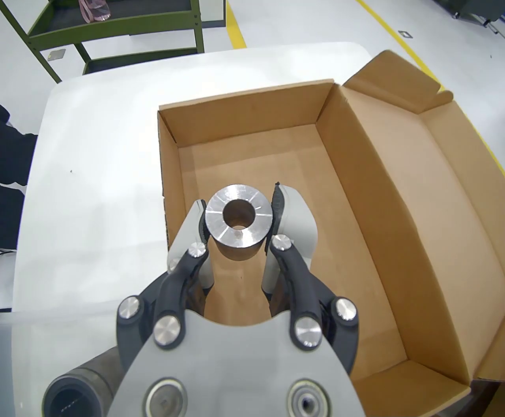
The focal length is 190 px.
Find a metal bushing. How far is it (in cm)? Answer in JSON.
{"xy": [242, 235], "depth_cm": 10.3}
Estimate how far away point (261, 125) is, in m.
0.25
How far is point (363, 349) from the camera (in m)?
0.18
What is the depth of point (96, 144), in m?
0.26
